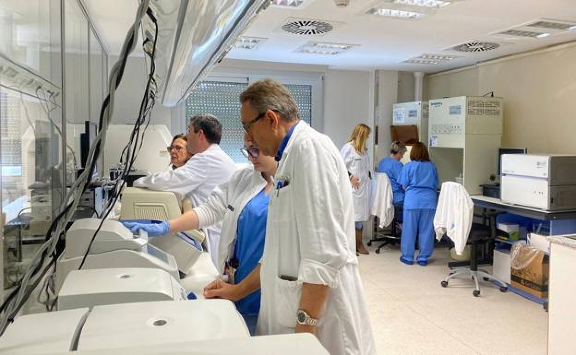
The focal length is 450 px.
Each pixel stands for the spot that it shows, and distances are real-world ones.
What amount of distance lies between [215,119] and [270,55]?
2.66 m

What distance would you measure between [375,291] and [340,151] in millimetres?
2029

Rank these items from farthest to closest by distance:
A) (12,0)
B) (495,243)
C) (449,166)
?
(449,166)
(495,243)
(12,0)

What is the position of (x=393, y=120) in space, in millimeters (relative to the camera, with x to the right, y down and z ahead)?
(1478, -802, 6379)

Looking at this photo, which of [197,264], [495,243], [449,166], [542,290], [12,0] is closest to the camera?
[12,0]

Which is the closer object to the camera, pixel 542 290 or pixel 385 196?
pixel 542 290

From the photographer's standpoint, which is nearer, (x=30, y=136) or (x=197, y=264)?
(x=30, y=136)

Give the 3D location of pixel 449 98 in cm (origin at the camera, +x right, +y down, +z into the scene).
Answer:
(186, -91, 522)

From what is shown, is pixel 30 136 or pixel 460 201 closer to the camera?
pixel 30 136

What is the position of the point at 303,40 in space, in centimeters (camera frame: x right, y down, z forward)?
(14, -132, 436)

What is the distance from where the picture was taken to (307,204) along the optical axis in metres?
1.27

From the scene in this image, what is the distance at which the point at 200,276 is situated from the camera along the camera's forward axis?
2057 millimetres

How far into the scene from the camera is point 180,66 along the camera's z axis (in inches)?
57.1

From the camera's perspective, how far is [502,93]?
5344 mm

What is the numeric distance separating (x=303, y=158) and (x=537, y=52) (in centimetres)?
456

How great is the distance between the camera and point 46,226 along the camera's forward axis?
1.55 meters

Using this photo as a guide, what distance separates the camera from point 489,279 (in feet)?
14.7

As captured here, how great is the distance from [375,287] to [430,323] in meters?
0.90

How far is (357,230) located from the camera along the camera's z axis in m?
5.82

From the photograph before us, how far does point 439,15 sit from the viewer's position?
3410 millimetres

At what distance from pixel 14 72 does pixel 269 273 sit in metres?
0.91

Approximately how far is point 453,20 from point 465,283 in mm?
2462

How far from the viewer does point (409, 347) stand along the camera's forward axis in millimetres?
3074
